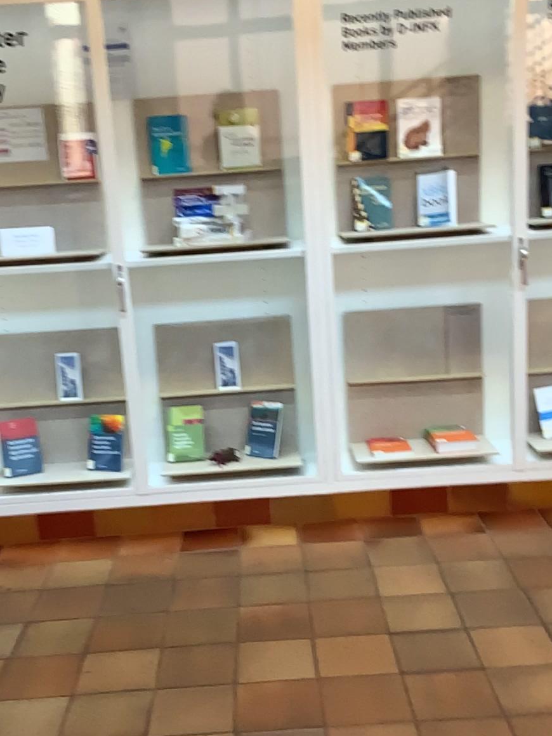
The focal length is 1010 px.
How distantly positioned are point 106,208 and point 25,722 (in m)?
2.17

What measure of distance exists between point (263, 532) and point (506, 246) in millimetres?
1614

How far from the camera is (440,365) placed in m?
4.50

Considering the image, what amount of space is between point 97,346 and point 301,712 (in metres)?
2.12

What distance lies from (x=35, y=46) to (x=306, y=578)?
2.43 meters

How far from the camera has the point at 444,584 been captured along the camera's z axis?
3.61 meters

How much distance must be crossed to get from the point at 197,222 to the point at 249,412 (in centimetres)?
90

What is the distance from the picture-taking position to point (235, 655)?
3.19 meters

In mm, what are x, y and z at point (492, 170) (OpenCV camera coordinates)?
(916, -839, 4313)

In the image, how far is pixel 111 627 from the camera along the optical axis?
3.42 metres

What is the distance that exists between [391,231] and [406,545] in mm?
1326

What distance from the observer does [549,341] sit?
14.7 ft

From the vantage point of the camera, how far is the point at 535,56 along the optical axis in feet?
13.9

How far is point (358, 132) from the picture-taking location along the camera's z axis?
4241 mm

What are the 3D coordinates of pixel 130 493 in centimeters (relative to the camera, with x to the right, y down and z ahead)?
(-62, 54, 431)

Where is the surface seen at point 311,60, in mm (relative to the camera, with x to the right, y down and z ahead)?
(134, -1175, 3884)

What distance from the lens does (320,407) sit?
13.7ft

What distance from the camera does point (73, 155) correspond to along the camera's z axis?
4229 mm
